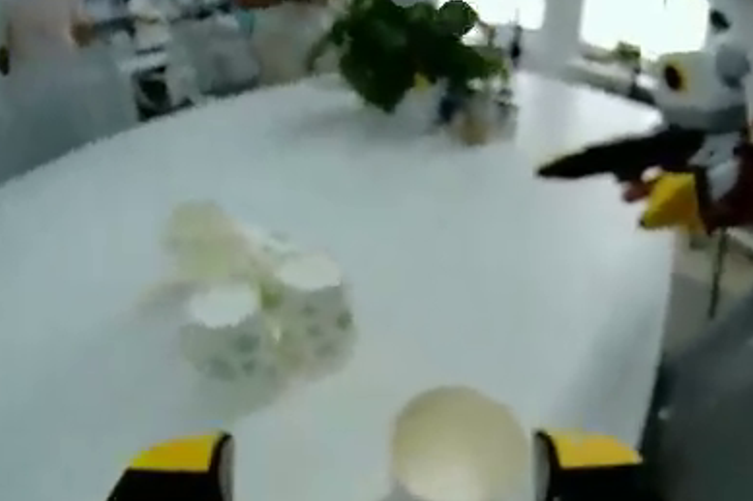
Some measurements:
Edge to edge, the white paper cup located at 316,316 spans 0.052 m.
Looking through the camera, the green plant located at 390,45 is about 0.662 m away.
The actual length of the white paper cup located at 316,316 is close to 0.093 m.
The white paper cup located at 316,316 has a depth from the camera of 0.299 m.
